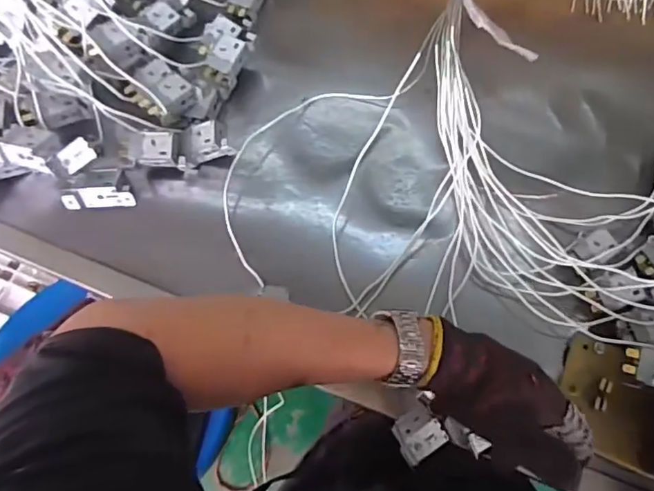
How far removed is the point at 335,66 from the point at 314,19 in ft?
0.261

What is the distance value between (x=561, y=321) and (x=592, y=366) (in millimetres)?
49

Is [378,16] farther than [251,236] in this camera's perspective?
Yes

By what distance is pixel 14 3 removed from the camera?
0.605m

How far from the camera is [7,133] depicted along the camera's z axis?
1.892 feet

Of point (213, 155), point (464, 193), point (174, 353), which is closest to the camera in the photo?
point (174, 353)

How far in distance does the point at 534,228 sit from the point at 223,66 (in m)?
0.378

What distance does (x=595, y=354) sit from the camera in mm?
496

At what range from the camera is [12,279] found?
0.880 m

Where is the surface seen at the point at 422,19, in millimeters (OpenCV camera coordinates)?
(122, -288, 683)

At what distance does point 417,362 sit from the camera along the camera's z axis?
38.6 centimetres

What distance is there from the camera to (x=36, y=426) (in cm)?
28.7

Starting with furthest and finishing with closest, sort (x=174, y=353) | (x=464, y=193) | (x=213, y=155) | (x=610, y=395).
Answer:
(x=213, y=155)
(x=464, y=193)
(x=610, y=395)
(x=174, y=353)

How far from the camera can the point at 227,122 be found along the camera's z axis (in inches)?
25.45

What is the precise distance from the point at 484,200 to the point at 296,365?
0.268 metres

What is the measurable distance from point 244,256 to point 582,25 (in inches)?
19.51

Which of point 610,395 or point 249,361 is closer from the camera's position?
point 249,361

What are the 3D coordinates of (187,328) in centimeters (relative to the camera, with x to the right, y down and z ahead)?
(-8.5, 5.1, 35.9)

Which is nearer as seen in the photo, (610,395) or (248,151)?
(610,395)

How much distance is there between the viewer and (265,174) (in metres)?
0.610

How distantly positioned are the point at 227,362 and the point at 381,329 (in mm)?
108

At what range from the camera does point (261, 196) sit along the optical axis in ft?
1.960

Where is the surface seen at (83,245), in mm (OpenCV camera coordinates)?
(-267, -1, 653)
